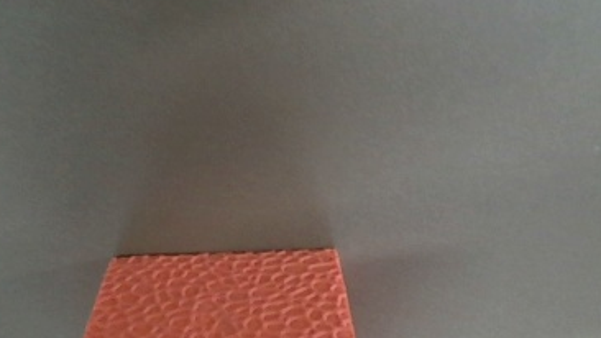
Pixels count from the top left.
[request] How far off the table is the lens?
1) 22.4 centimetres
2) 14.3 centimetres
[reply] 2)
